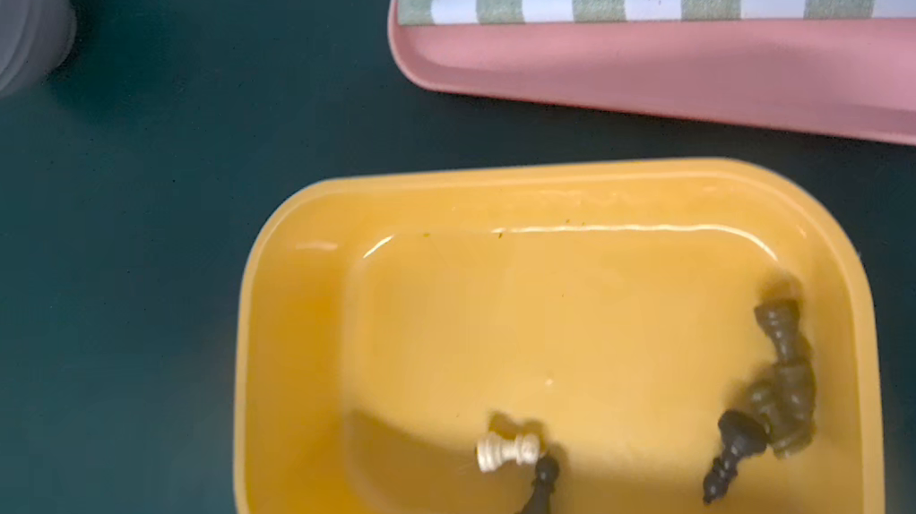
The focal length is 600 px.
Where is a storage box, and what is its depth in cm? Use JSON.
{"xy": [270, 402], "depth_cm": 27.4}
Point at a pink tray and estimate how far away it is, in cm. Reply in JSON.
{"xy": [773, 86], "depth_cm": 25.4}
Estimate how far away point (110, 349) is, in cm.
38.9
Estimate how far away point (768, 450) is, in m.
0.248
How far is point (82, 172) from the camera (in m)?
0.412
